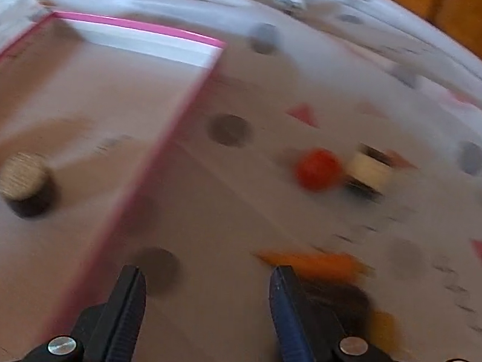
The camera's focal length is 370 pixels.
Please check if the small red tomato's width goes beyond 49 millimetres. no
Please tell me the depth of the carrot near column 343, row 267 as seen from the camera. 199 millimetres
